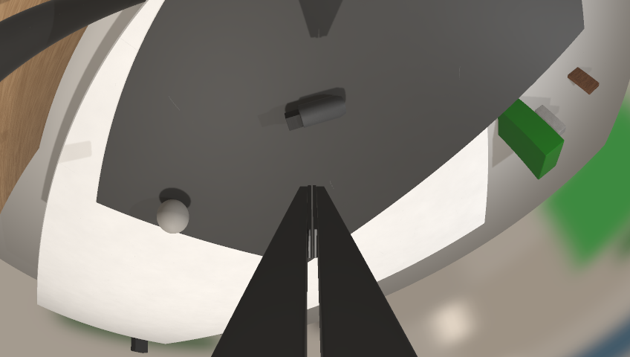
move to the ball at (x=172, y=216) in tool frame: 15.1 cm left, 8.3 cm down, 9.0 cm forward
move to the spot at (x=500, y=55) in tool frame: 21.6 cm right, 9.2 cm up, 14.4 cm forward
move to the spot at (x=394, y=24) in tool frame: 7.0 cm right, 9.7 cm up, 11.1 cm forward
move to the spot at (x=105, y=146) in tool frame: 21.0 cm left, 0.5 cm up, 8.4 cm forward
